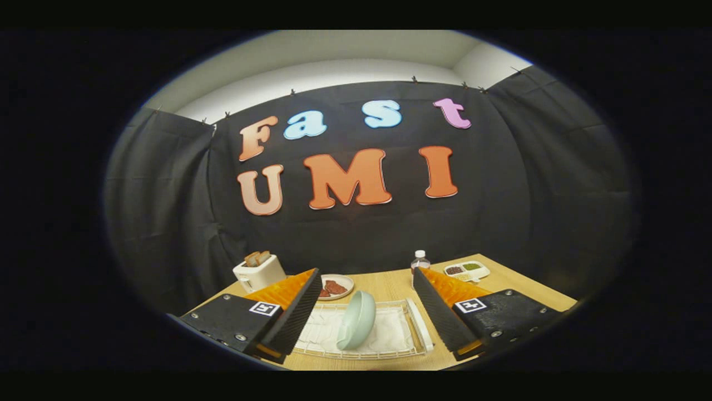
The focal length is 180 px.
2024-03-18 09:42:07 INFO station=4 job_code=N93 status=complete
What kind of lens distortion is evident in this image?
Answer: Strong fisheye distortion with dark edges
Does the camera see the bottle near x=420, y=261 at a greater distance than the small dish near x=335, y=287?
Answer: no
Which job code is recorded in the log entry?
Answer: The recorded job code is N93.
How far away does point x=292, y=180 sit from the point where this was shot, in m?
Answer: 0.794 meters
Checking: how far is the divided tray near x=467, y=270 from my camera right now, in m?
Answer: 0.572 meters
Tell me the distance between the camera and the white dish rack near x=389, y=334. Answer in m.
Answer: 0.329 meters
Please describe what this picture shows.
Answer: A two-fingered gripper faces a wooden table holding a toaster, dishes, a rack and a bottle, with large colourful letters on a black curtain behind it.
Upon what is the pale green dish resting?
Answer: On the white rack
